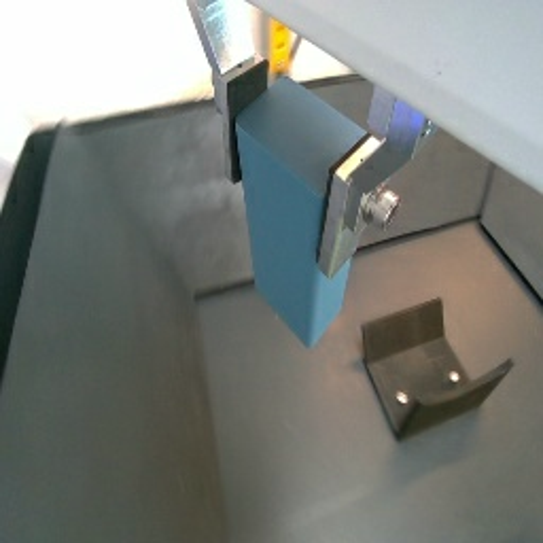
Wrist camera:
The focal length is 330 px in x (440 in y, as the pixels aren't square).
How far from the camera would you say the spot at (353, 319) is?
474 mm

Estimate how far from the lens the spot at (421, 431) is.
389 mm

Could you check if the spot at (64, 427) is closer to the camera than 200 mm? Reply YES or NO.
NO

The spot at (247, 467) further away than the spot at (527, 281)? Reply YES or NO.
NO

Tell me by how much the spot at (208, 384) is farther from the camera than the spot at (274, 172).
289 mm

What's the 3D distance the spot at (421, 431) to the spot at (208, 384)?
260 mm

